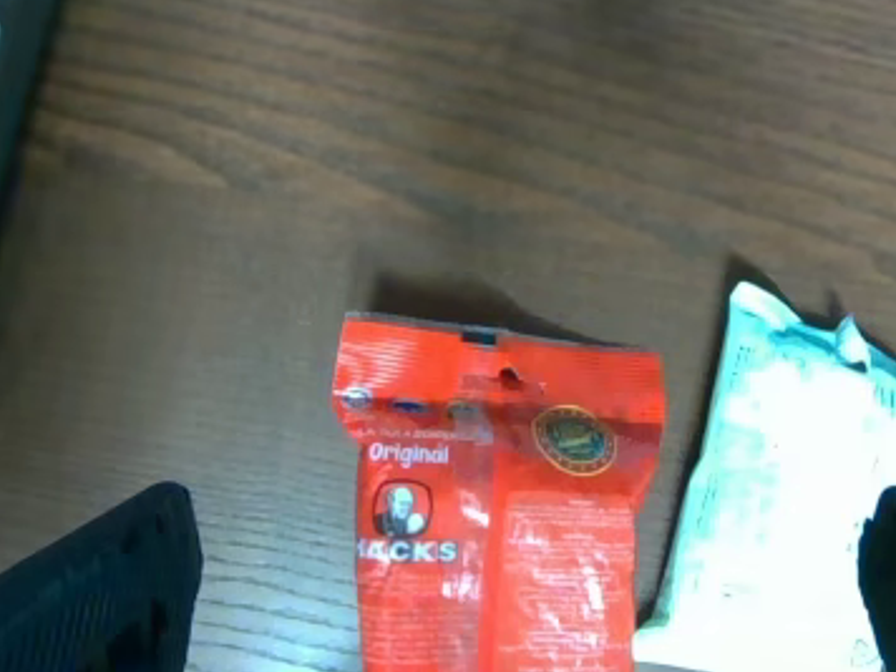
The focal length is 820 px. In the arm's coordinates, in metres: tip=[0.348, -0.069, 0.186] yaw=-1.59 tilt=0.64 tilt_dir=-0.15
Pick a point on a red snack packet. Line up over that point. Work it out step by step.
Red snack packet: pixel (504, 421)
Where the gripper would land: (469, 443)
Error right in the image ≈ 0.011 m
Error up in the image ≈ 0.006 m
Image right, in the arm's axes = (cos(yaw), sin(yaw)) = (cos(-1.59), sin(-1.59)) = (-0.019, -1.000)
Image up, in the arm's axes = (-sin(yaw), cos(yaw)) = (1.000, -0.019)
Move = error right · image right + error up · image up = 0.011 · (-0.019, -1.000) + 0.006 · (1.000, -0.019) = (0.006, -0.011) m
Target = tip + move = (0.348, -0.069) + (0.006, -0.011) = (0.354, -0.080) m
Length of the move = √(0.006² + (-0.011)²) = 0.013 m
Already lined up (within 0.02 m)? 0.013 < 0.02, so yes
